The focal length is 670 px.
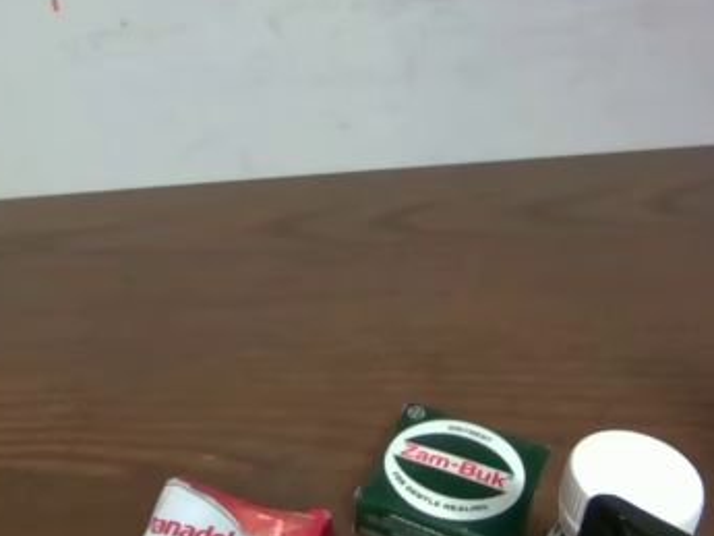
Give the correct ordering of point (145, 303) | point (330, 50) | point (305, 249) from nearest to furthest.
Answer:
point (145, 303)
point (305, 249)
point (330, 50)

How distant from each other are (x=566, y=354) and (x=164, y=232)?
31.3cm

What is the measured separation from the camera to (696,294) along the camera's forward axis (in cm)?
44.1

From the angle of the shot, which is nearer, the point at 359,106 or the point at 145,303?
the point at 145,303

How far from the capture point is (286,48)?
0.569m

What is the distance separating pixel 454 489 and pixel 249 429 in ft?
0.371

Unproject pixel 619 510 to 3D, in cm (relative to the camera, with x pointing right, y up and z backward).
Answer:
(3.3, -3.1, -9.2)

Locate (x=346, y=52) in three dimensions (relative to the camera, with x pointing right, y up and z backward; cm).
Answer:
(-1.1, 17.9, -57.4)

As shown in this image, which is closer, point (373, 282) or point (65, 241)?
point (373, 282)

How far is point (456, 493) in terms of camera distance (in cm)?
27.3

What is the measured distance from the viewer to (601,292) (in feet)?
1.453

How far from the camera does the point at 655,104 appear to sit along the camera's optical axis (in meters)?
0.616

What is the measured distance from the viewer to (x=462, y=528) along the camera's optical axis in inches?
10.30

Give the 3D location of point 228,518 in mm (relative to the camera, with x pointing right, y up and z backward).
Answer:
(-49, -95, -248)

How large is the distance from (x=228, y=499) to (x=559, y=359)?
21.0 cm

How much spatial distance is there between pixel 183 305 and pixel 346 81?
25.7cm

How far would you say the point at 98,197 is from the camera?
60.0 cm

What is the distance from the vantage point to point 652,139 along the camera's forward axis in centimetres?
63.2

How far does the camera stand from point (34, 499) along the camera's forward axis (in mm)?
294

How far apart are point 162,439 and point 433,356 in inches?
6.20

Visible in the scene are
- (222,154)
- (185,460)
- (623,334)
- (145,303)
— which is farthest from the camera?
(222,154)

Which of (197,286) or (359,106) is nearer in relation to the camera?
(197,286)

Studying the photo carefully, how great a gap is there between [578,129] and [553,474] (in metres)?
0.385
